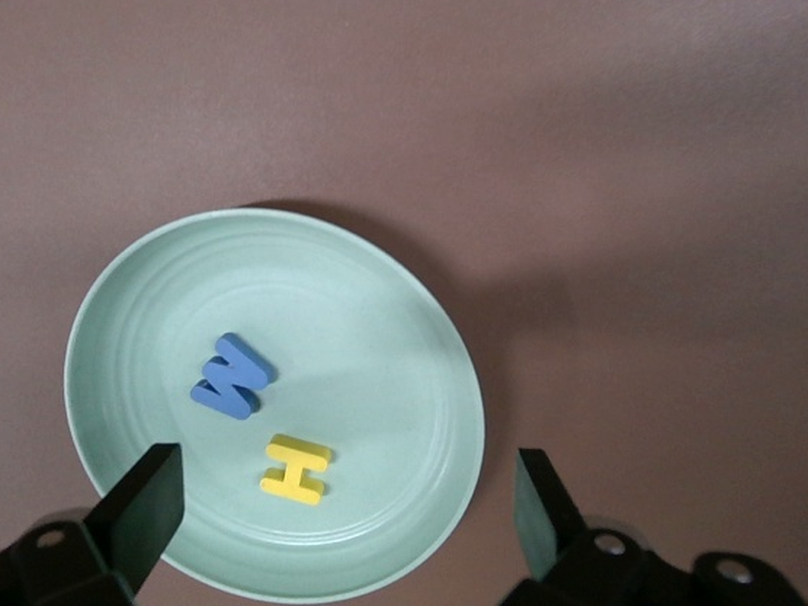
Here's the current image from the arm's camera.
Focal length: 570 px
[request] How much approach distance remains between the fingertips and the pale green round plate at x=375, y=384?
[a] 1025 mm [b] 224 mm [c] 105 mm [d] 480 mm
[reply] c
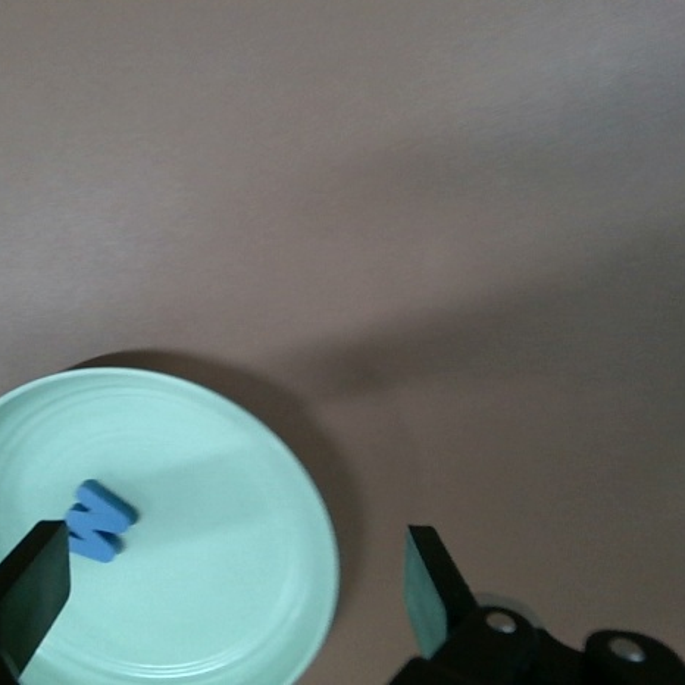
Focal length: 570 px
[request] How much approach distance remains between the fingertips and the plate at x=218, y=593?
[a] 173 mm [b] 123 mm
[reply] b
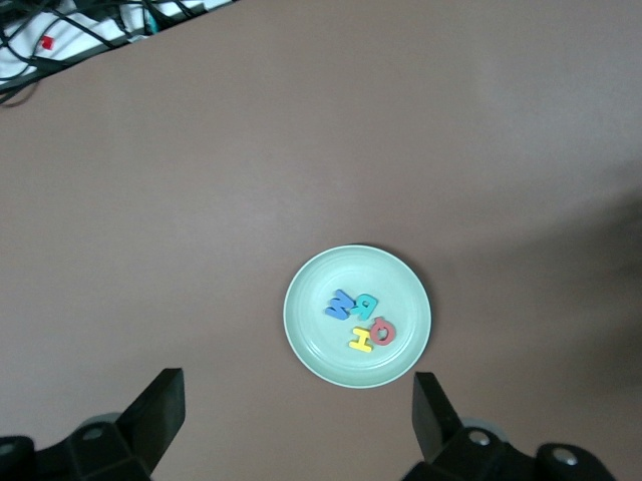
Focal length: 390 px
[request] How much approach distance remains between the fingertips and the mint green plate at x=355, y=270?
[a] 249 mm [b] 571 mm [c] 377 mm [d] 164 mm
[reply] c
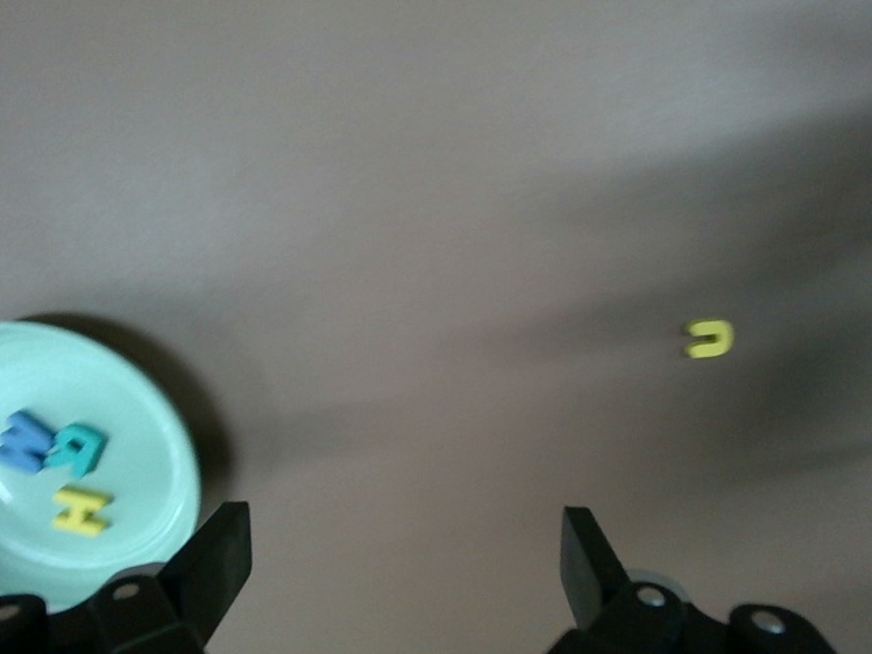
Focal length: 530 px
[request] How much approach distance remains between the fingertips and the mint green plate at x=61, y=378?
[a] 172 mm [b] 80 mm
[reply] a
